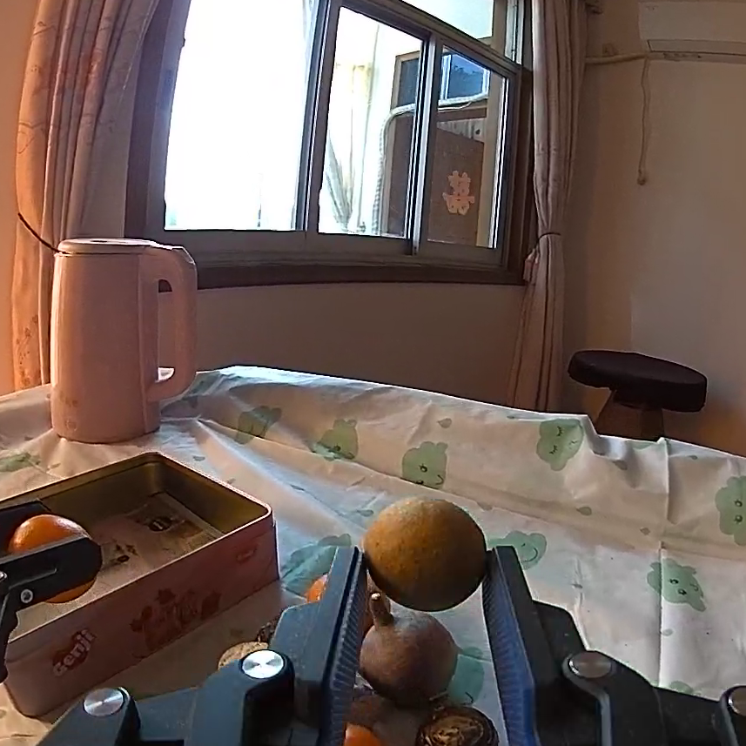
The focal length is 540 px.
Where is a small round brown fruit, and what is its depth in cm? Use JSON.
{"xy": [425, 552], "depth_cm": 10.9}
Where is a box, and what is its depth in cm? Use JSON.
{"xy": [169, 524], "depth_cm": 37.2}
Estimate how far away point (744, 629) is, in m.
0.294
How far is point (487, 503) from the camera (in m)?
0.454
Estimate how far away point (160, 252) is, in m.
0.485
